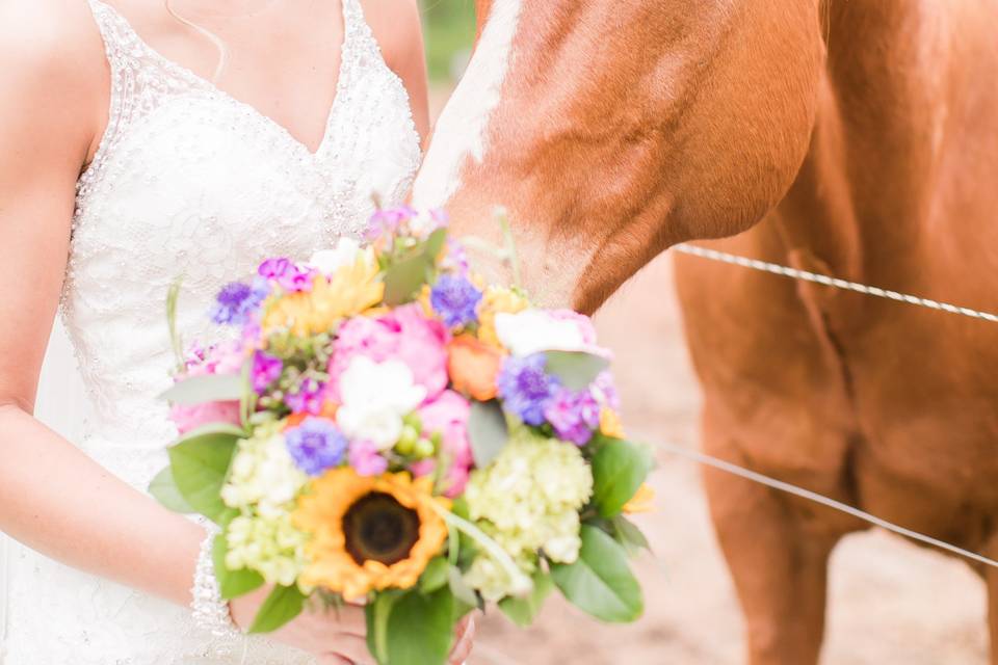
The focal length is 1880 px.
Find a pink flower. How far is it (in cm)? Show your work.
Pixel: (395, 345)
Edge pixels: (335, 345), (446, 349)
Apparent size = sqrt((446 - 335)^2 + (349 - 345)^2) = 111 px
True size: about 6.3 cm
Distance from the camera = focal length * true size / apparent size = 1880 * 6.3 / 111 = 106.7 cm
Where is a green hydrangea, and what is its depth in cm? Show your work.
Pixel: (527, 506)
Edge pixels: (490, 600), (556, 440)
Apparent size = sqrt((556 - 490)^2 + (600 - 440)^2) = 173 px
True size: about 9.7 cm
Distance from the camera = focal length * true size / apparent size = 1880 * 9.7 / 173 = 105.4 cm
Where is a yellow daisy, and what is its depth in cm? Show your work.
Pixel: (326, 300)
Edge pixels: (263, 328), (376, 278)
Apparent size = sqrt((376 - 263)^2 + (328 - 278)^2) = 124 px
True size: about 7.2 cm
Distance from the camera = focal length * true size / apparent size = 1880 * 7.2 / 124 = 109.2 cm
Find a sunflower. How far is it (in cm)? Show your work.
Pixel: (370, 532)
Edge pixels: (306, 547), (441, 517)
Apparent size = sqrt((441 - 306)^2 + (547 - 517)^2) = 138 px
True size: about 7.6 cm
Distance from the camera = focal length * true size / apparent size = 1880 * 7.6 / 138 = 103.5 cm
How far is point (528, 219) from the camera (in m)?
1.30
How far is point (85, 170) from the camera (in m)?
1.32
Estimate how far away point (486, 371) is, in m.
1.06
